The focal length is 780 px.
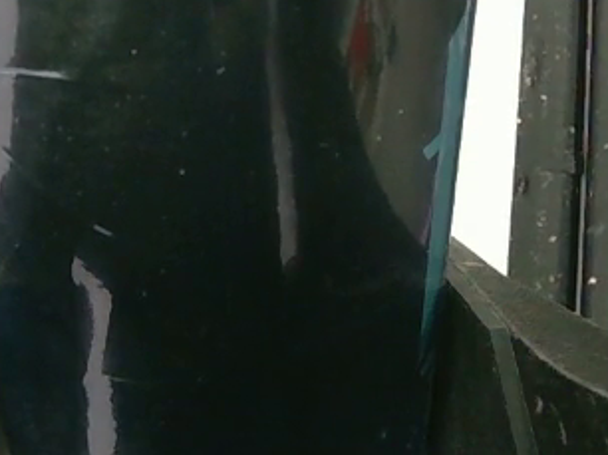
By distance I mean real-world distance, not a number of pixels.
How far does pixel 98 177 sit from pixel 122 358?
0.022 metres

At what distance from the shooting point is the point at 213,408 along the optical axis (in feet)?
0.296

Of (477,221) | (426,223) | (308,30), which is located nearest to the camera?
(308,30)

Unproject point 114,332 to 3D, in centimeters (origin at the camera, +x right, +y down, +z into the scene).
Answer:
(-2.1, 1.1, 8.6)

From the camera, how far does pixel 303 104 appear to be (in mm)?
75

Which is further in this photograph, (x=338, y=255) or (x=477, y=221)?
(x=477, y=221)

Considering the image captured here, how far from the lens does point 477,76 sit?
28.3 centimetres

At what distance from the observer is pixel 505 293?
108 millimetres

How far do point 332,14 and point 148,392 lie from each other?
0.047m

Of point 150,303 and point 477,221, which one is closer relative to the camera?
point 150,303

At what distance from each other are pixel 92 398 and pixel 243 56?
0.045 meters

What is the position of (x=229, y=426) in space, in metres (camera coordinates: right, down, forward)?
(-0.009, 0.023, 0.092)

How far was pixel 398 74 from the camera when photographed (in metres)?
0.079

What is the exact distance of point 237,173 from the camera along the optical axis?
7.7 cm

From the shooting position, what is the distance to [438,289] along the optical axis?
4.10 inches

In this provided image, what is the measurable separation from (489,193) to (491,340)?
19.2 cm

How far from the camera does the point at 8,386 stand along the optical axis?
0.099 metres

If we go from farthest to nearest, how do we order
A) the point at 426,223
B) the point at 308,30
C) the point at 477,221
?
the point at 477,221, the point at 426,223, the point at 308,30

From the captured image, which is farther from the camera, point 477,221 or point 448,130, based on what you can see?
point 477,221

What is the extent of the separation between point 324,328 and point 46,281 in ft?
0.102

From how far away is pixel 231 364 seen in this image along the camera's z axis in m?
0.088

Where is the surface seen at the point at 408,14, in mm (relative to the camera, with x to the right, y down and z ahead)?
(10, -21, 76)

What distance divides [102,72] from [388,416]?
2.23 inches
